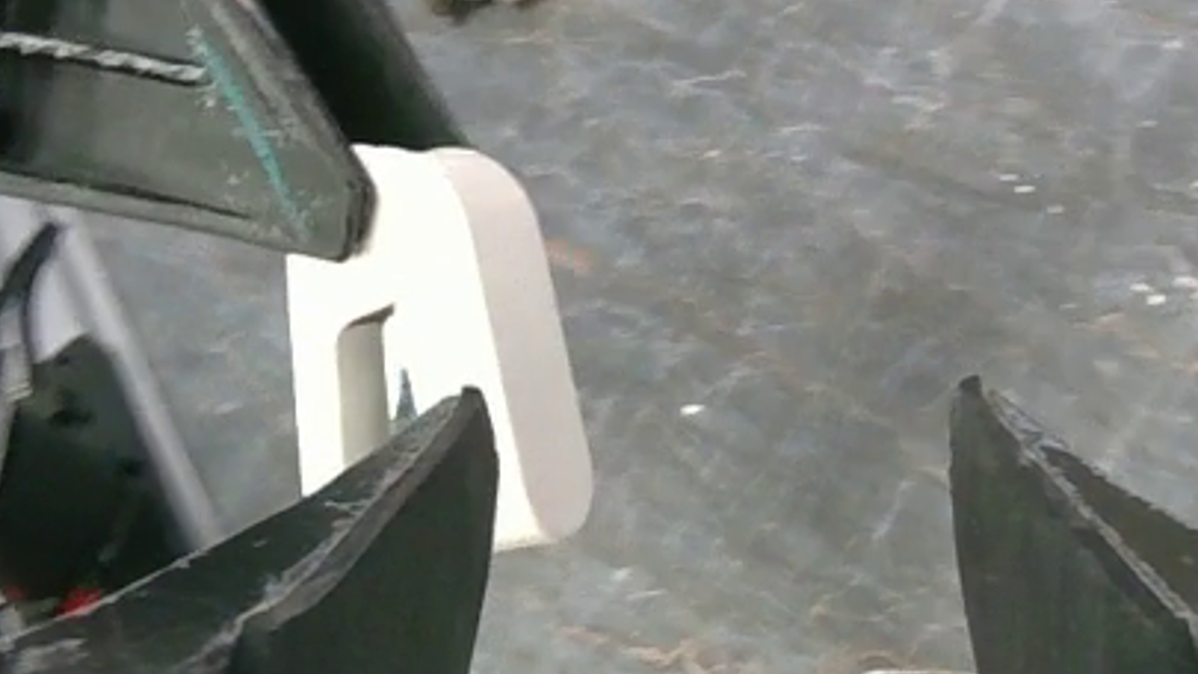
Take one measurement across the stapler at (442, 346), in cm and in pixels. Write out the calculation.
True span ≈ 4.2 cm
Edge pixels: (294, 357), (562, 338)
Span in pixels = sqrt((562 - 294)^2 + (357 - 338)^2) = 269 px
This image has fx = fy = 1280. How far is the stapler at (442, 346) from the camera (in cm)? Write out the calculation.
Distance = focal length * true span / span in pixels = 1280 * 4.2 / 269 = 20.0 cm
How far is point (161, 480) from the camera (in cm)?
49.8
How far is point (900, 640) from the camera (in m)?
0.358
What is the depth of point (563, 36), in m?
0.552
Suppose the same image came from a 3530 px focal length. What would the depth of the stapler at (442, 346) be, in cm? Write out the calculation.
Distance = focal length * true span / span in pixels = 3530 * 4.2 / 269 = 55.1 cm
